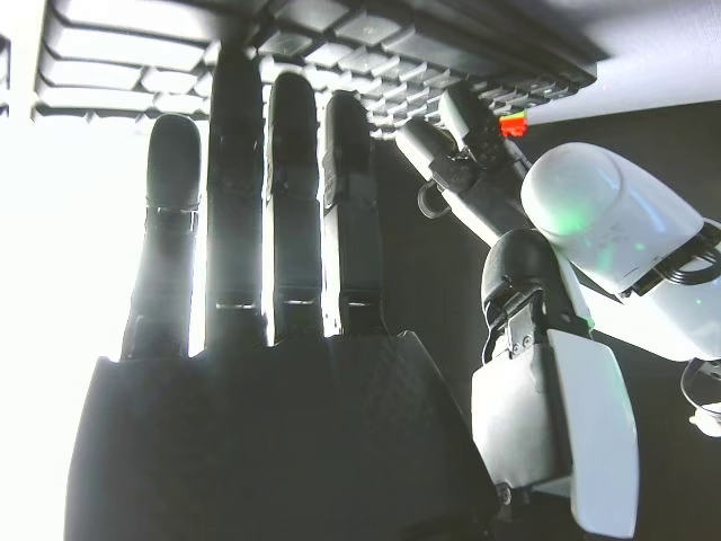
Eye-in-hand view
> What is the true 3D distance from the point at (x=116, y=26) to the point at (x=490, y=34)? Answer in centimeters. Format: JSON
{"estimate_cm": 13.3}
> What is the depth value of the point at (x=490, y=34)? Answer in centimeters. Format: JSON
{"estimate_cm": 14.1}
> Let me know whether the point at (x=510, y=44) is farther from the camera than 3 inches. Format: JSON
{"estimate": true}
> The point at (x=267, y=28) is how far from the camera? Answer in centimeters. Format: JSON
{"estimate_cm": 10.3}
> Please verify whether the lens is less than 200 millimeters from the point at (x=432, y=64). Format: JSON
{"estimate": true}
